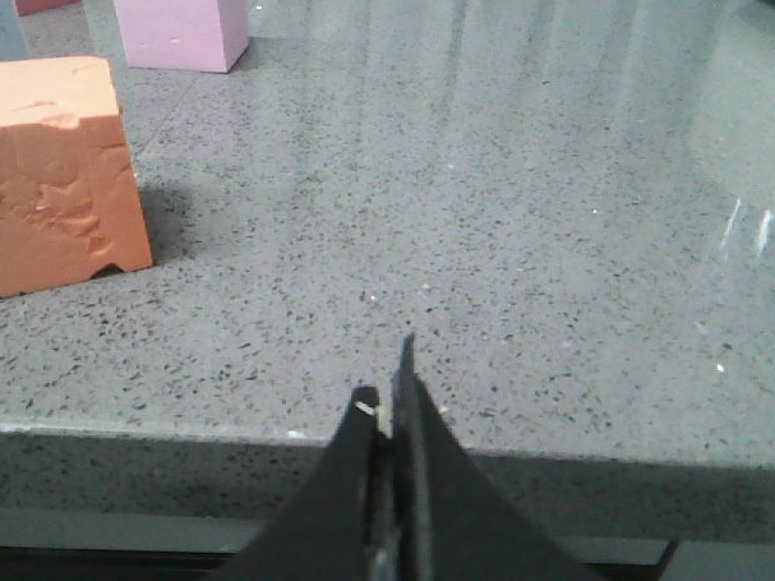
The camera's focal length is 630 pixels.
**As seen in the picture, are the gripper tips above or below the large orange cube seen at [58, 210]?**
Below.

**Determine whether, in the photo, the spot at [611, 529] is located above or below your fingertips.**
Below.

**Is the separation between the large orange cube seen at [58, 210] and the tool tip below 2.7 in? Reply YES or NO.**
NO.

